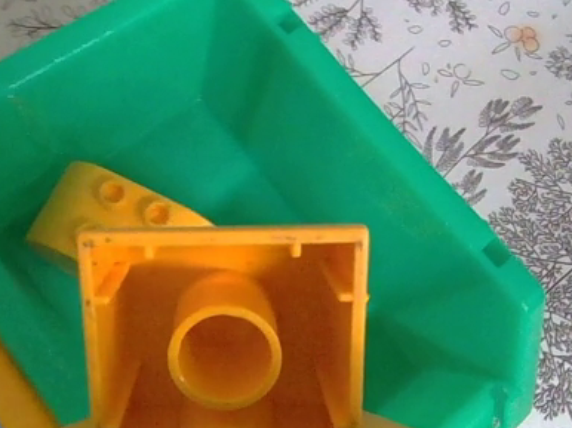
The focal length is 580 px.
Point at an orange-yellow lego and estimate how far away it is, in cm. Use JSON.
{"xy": [223, 330], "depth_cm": 7.5}
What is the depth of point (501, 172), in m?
0.255
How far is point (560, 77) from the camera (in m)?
0.273
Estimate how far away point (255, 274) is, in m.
0.076
